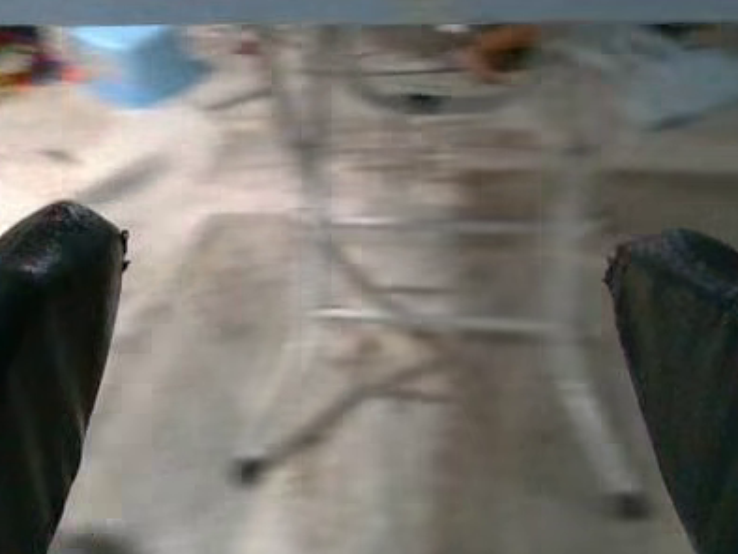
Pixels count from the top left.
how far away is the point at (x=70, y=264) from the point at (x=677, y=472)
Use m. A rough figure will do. 0.07 m
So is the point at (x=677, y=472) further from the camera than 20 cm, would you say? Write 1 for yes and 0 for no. 0
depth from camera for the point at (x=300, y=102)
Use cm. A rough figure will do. 96 cm
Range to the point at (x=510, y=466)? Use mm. 1040 mm
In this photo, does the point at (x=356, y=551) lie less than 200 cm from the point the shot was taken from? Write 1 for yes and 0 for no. 1
